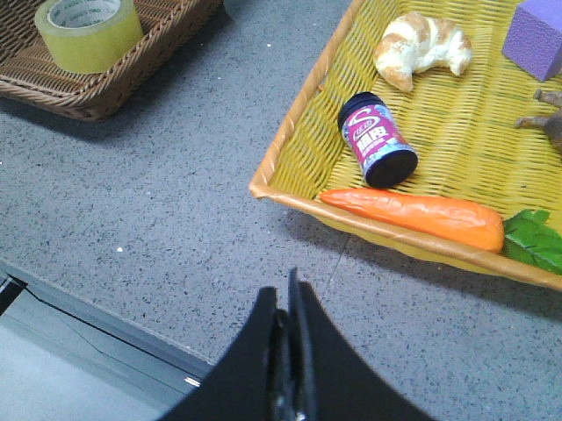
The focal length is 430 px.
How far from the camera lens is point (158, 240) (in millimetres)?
377

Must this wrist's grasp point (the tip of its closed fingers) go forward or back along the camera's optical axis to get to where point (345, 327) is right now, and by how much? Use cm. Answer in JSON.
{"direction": "forward", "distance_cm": 20.6}

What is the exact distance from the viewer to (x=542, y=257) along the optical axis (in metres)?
0.304

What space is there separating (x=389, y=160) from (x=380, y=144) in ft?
0.051

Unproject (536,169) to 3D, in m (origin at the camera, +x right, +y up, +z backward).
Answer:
(0.234, 0.028, -0.395)

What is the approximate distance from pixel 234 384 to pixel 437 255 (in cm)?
25.8

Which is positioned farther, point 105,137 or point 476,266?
point 105,137

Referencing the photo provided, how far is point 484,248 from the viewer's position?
0.314 metres

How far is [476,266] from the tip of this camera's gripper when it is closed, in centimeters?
21.4

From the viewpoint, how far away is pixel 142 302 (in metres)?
0.343

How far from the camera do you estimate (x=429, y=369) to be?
30.2cm

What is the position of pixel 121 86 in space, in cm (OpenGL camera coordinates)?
(-16.0, 11.6, -44.4)

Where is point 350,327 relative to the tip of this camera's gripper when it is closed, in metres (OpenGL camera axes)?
(0.051, -0.063, -0.206)

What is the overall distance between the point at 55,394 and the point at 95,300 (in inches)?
39.61

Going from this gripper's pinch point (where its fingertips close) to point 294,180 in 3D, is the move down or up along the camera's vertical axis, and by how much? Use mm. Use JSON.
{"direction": "up", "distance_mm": 49}

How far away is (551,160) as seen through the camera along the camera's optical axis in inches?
15.68

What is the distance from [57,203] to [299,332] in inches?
15.19

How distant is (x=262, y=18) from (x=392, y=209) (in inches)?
14.55

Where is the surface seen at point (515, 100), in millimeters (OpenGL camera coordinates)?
(244, 103, -448)

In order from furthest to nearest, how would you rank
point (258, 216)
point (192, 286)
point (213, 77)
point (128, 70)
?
point (213, 77) > point (128, 70) > point (258, 216) > point (192, 286)

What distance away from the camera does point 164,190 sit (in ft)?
1.350

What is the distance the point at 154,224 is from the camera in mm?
389

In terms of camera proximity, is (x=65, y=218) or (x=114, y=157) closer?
(x=65, y=218)

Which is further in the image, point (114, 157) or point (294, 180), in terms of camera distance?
point (114, 157)

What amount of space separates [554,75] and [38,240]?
1.742ft

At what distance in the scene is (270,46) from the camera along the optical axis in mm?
546

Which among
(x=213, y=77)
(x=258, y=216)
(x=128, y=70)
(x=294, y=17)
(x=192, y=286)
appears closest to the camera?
(x=192, y=286)
